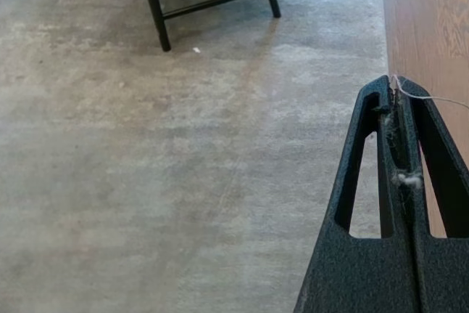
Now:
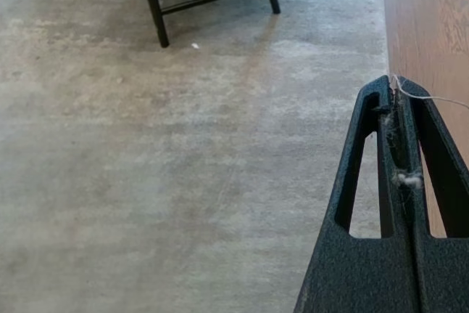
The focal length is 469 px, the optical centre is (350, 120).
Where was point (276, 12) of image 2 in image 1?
[277, 16]
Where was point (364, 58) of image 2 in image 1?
[364, 62]
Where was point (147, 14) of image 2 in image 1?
[149, 19]
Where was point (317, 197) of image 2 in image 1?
[318, 201]
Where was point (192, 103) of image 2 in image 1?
[193, 107]
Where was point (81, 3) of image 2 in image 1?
[83, 8]
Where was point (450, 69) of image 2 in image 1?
[449, 73]
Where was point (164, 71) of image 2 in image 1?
[165, 75]
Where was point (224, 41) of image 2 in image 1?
[225, 45]
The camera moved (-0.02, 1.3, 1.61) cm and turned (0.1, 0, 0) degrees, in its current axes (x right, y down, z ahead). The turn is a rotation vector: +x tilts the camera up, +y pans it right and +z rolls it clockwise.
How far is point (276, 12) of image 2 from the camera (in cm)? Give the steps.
Same point in image 1: (277, 16)
Lens distortion: small
Without the rotation = (277, 16) rotated by (-0.1, 0, 0) degrees = (277, 17)
Shift in y = 17 - 12 = 5 px, too small to triangulate
Depth by eye ~ 169.0 cm
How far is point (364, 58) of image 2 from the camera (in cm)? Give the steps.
Same point in image 1: (364, 62)
Lens distortion: small
Without the rotation = (364, 62) rotated by (-0.1, 0, 0) degrees = (364, 63)
Shift in y = 63 - 58 = 5 px, too small to triangulate
Depth by eye ~ 156.1 cm
